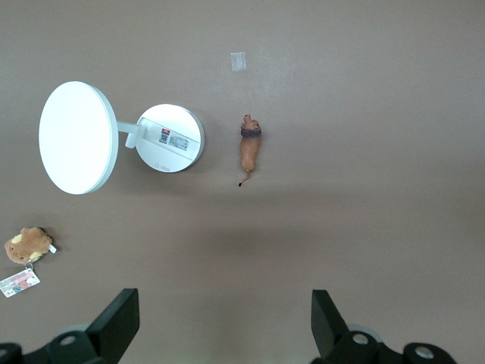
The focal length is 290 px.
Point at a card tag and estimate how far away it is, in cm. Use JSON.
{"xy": [24, 280], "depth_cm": 61.0}
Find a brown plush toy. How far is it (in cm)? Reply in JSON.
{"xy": [27, 246], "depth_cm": 56.3}
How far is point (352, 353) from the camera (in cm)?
9.7
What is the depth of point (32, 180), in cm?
57.1
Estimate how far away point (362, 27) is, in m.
0.48
